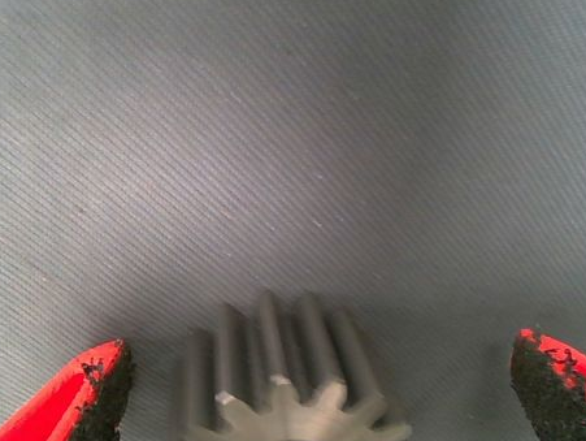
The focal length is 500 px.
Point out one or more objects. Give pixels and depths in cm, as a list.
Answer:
- dark grey cloth mat (270,107): 8.2 cm

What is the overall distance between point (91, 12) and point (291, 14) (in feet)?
0.098

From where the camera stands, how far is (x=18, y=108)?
7.6 centimetres

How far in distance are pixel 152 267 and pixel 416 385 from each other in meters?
0.065

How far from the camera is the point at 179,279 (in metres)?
0.092

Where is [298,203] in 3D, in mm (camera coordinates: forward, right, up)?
(90, 1, 3)

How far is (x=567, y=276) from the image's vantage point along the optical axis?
0.107 m

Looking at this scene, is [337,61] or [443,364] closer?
[337,61]

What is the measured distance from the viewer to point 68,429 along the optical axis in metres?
0.072

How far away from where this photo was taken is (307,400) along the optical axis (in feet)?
0.257

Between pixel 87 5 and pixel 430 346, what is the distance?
92mm

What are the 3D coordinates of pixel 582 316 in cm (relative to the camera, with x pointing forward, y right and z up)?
(11.3, 6.5, -2.1)

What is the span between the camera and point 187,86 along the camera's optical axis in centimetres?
7.8

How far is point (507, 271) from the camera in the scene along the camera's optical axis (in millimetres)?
104

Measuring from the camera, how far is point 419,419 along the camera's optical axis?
119 mm

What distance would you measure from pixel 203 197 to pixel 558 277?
0.076 m
